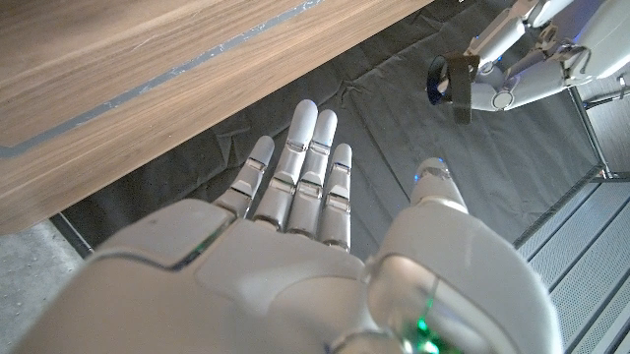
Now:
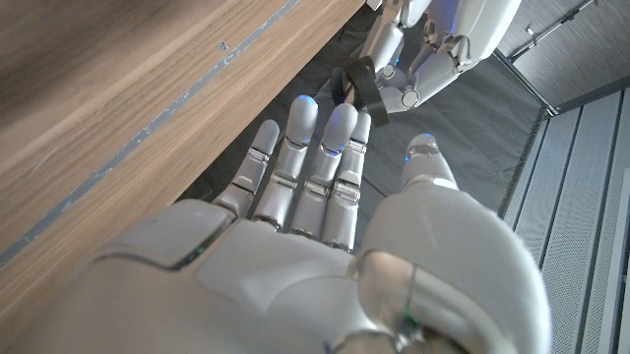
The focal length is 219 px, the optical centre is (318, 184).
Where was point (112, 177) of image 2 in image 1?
[182, 80]
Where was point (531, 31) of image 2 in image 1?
[622, 82]
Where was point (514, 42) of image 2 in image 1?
[598, 88]
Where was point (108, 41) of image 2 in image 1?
out of view
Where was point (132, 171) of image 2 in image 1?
[197, 81]
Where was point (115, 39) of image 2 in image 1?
out of view
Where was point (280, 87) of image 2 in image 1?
[339, 50]
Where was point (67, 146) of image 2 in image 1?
[163, 37]
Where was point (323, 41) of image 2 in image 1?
[396, 18]
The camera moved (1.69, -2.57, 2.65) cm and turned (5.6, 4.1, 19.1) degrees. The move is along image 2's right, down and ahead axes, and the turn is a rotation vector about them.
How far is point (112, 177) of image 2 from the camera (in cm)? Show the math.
In image 1: (182, 80)
Lens distortion: small, but non-square pixels can throw off triangulation
Estimated depth ≈ 28.4 cm
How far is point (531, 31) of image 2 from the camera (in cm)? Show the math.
In image 1: (622, 82)
Lens distortion: small, but non-square pixels can throw off triangulation
Estimated depth ≈ 155.3 cm
